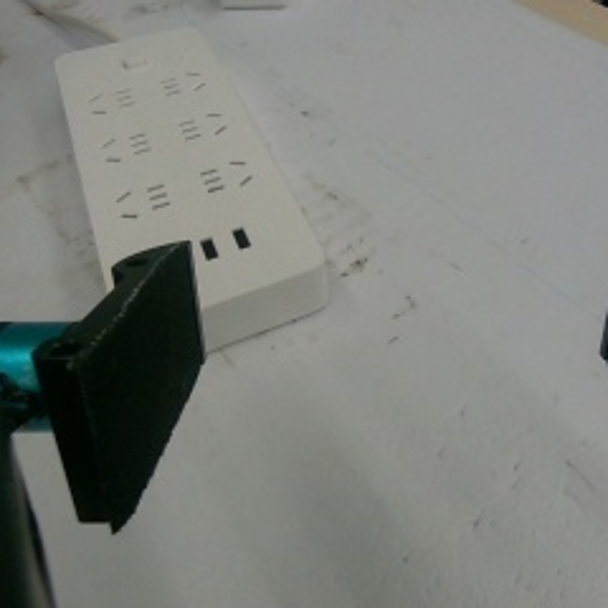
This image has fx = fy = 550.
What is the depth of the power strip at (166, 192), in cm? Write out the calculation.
Physical size ≈ 8.4 cm
Edges: (93, 219), (269, 155)
Size in pixels = √((269 − 93)² + (219 − 155)²) = 187 px
Depth = focal length × physical size ÷ size in pixels = 550 × 8.4 ÷ 187 = 24.7 cm
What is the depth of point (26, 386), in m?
0.078
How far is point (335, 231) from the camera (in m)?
0.275
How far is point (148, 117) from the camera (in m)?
0.284
